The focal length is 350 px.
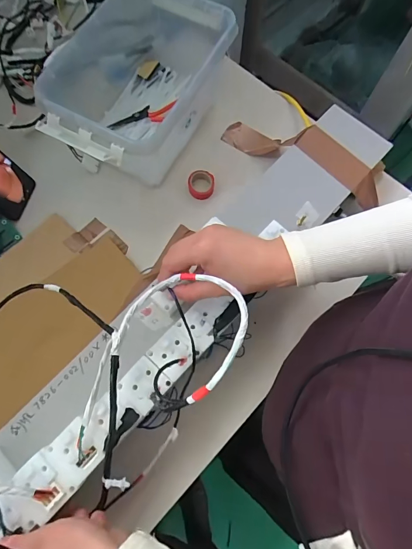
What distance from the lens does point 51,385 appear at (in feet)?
1.398

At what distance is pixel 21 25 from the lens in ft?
2.207

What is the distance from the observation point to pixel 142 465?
0.447 m

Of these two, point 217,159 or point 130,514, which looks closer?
point 130,514

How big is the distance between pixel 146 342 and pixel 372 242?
0.281 metres

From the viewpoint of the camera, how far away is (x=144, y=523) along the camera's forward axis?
0.445 meters

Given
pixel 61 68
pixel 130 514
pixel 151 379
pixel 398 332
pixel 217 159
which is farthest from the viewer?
pixel 217 159

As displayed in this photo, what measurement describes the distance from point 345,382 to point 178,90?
570 millimetres

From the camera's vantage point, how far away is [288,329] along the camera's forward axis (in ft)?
1.722

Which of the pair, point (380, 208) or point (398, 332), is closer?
point (398, 332)

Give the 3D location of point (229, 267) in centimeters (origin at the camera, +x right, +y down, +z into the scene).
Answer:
(2.4, -0.8, 35.3)

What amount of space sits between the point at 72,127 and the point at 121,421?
0.375 m

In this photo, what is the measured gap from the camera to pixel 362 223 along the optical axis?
1.219ft

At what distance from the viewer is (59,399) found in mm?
421

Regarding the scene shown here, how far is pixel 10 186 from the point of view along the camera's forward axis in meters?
0.539

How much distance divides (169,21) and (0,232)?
447 millimetres

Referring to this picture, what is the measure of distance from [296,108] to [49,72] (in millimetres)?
414

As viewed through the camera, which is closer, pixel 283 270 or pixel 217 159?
pixel 283 270

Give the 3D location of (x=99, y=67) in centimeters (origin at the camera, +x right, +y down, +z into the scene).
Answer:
(-17.7, -34.6, 57.8)

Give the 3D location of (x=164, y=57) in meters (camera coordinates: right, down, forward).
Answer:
(-0.082, -0.431, 0.687)

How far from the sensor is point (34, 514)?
35.7cm

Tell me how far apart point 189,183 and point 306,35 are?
176.3cm

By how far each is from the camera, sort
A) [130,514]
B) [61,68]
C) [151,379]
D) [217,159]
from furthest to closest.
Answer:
[217,159]
[61,68]
[130,514]
[151,379]
